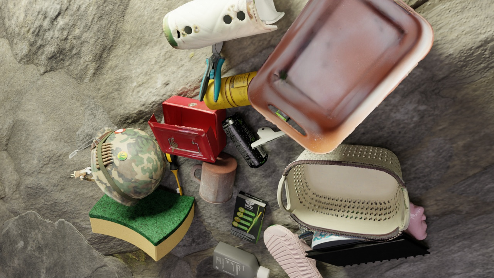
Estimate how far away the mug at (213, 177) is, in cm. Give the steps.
Edge pixels: (221, 152), (220, 203)
Actual span: about 13.2 cm
Span in the image = sqrt((221 - 220)^2 + (203 - 152)^2) = 51 px
Focal length: about 350 px
Distance = focal length * actual span / span in the image = 350 * 13.2 / 51 = 90.6 cm
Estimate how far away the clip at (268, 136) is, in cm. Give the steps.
Edge pixels: (251, 146), (284, 132)
Actual span: about 8.3 cm
Span in the image = sqrt((284 - 251)^2 + (146 - 132)^2) = 36 px
Distance = focal length * actual span / span in the image = 350 * 8.3 / 36 = 80.7 cm
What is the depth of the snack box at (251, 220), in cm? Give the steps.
Edge pixels: (252, 195), (242, 238)
Actual span: about 12.2 cm
Span in the image = sqrt((252 - 242)^2 + (238 - 195)^2) = 44 px
Distance = focal length * actual span / span in the image = 350 * 12.2 / 44 = 97.0 cm
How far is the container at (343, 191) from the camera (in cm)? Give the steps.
Edge pixels: (276, 193), (408, 193)
Actual span: about 27.5 cm
Span in the image = 408 - 276 = 132 px
Distance = focal length * actual span / span in the image = 350 * 27.5 / 132 = 72.9 cm
